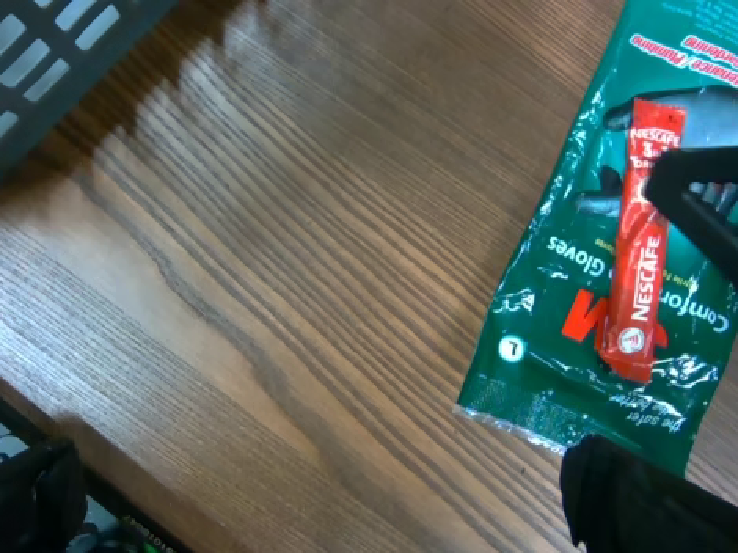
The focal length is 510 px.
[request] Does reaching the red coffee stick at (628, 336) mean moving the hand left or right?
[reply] right
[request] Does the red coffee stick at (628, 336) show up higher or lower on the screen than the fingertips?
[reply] higher
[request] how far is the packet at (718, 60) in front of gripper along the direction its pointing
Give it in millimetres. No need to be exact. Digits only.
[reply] 250
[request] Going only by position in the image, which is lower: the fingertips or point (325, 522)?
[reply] point (325, 522)
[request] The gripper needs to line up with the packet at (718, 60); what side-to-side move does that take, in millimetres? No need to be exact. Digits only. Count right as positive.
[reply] 225
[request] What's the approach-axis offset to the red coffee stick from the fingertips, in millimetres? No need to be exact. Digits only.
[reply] 168
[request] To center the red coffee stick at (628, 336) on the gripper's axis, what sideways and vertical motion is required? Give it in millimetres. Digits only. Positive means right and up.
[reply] [165, -77]
